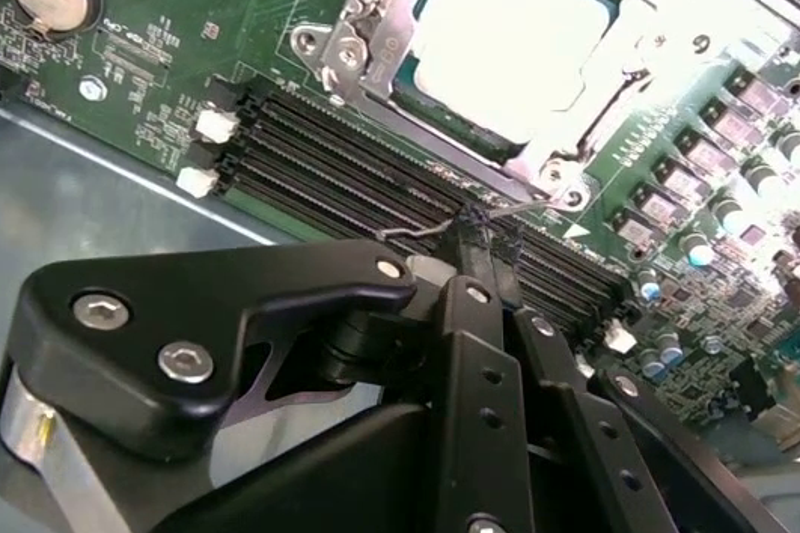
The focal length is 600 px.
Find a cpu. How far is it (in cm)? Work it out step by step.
Location: (512, 33)
Opposite edges: (441, 1), (579, 88)
Span in pixels = √((579 − 441)² + (88 − 1)²) = 163 px
Actual span ≈ 4.4 cm
Distance from the camera = focal length × actual span ÷ span in pixels = 600 × 4.4 ÷ 163 = 16.2 cm
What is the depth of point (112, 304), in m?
0.075
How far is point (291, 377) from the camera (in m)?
0.105
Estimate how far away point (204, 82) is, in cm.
17.8
